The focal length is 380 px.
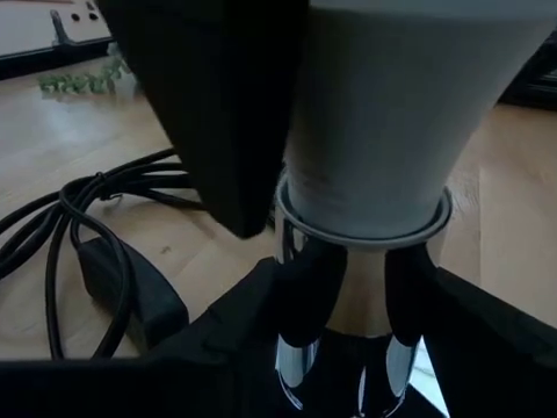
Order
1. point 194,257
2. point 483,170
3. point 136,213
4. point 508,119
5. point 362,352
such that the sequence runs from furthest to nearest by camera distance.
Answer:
point 508,119, point 483,170, point 136,213, point 194,257, point 362,352

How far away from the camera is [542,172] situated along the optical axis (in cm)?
25.9

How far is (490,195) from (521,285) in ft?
0.275

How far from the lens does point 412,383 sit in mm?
127

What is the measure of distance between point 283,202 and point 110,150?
0.245 metres

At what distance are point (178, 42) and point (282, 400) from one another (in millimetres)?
96

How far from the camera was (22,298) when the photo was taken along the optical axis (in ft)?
0.550

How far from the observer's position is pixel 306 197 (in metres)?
0.066

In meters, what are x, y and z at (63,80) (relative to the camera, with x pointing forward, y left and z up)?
(0.397, 0.215, 0.129)

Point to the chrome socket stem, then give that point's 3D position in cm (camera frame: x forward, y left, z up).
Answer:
(354, 289), at (7.5, -1.5, -1.6)

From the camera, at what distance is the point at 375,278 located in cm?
7.3

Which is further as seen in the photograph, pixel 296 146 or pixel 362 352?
pixel 362 352

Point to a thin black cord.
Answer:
[52, 276]

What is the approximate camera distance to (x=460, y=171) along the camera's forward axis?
26.2 cm

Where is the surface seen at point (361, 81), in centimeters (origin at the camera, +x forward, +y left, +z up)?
(4.5, -1.0, 1.5)

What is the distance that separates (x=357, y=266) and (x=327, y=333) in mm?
23

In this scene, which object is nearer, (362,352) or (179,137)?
(179,137)

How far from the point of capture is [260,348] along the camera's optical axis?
0.075 meters

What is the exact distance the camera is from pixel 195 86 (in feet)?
0.134
